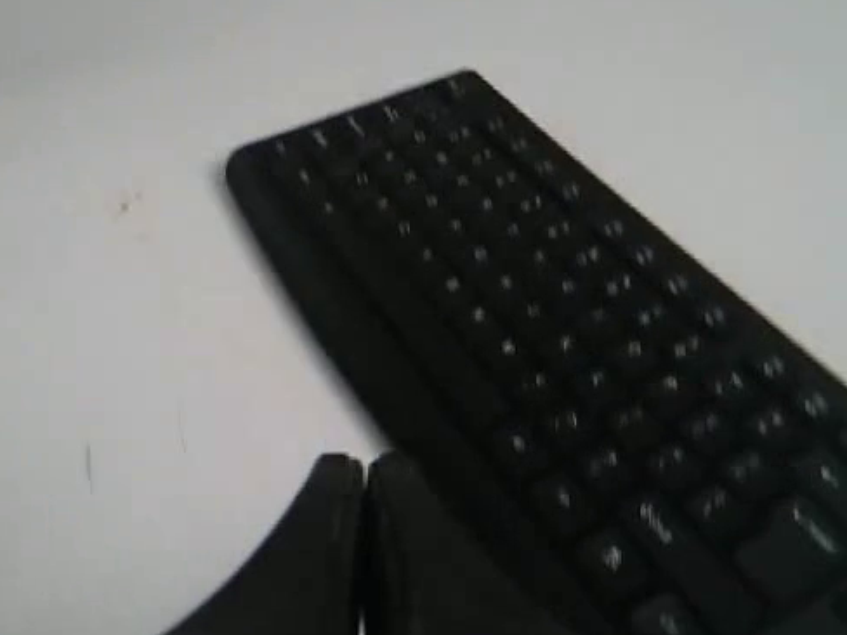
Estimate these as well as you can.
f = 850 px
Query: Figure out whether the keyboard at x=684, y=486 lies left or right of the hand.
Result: right
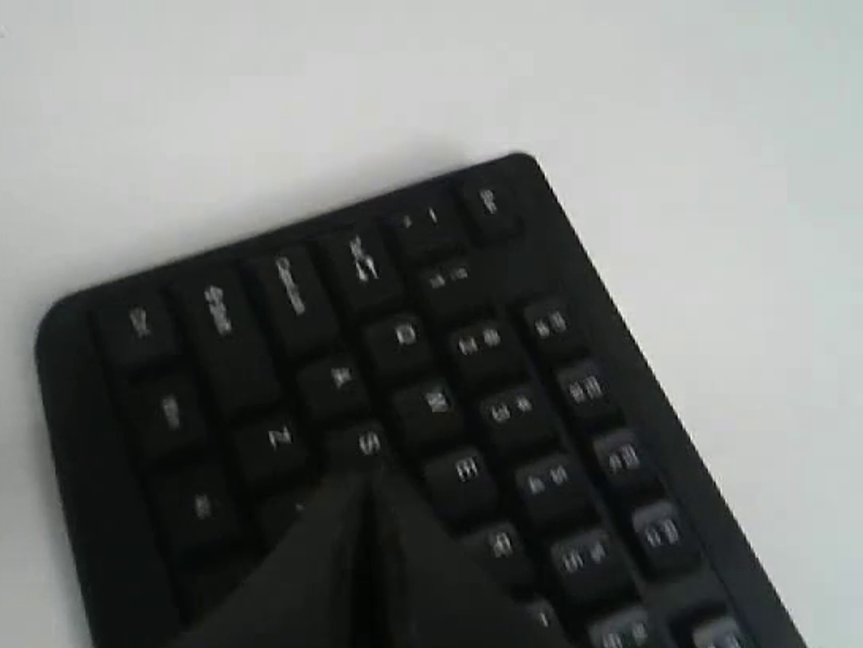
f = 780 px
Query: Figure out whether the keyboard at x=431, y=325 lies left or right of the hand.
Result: right
